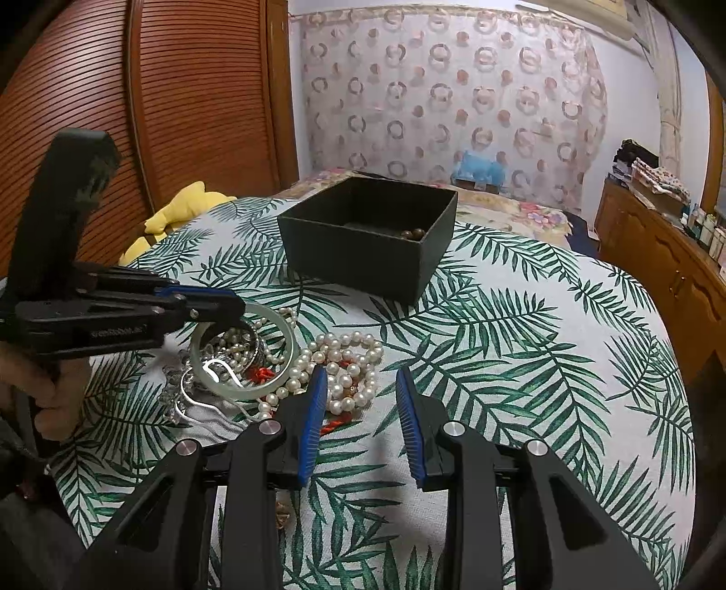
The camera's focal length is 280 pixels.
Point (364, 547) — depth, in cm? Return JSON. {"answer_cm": 9.4}
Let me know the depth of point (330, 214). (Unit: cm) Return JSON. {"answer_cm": 28.9}
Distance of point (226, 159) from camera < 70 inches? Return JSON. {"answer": true}
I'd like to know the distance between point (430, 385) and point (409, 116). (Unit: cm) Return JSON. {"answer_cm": 209.7}
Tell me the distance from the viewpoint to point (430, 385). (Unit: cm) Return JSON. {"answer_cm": 16.1}
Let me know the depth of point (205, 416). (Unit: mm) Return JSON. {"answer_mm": 147}
